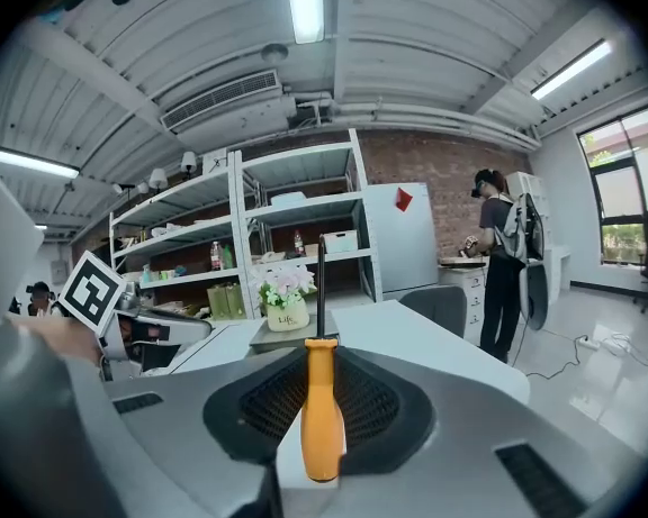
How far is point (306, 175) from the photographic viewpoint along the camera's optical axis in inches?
64.46

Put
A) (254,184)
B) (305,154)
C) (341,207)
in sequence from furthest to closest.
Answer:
1. (254,184)
2. (341,207)
3. (305,154)

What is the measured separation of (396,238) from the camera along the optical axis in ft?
4.07

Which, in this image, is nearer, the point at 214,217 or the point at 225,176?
the point at 225,176

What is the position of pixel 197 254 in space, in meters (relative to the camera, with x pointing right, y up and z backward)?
(-1.551, 0.066, -1.798)

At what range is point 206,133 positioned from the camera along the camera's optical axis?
1.40 meters

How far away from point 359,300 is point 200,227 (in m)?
1.44

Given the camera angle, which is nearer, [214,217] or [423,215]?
[423,215]

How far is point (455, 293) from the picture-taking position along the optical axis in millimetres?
703

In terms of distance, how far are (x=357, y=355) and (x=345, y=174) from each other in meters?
1.93

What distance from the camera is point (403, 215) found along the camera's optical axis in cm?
123.5

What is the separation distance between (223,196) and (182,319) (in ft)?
6.35

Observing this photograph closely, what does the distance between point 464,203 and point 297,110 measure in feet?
7.50

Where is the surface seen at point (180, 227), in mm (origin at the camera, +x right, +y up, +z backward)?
(-1282, 293, -1242)

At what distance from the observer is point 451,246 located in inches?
72.07

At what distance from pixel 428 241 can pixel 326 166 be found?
111.9cm

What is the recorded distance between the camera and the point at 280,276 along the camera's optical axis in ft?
1.40

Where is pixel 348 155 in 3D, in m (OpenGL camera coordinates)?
(0.211, 0.896, -1.343)

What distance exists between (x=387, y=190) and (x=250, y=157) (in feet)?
5.45

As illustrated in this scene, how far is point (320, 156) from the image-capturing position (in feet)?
4.27

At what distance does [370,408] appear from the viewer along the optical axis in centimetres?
6.4

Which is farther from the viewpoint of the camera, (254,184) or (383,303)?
(254,184)

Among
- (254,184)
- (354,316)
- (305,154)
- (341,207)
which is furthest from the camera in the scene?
(254,184)
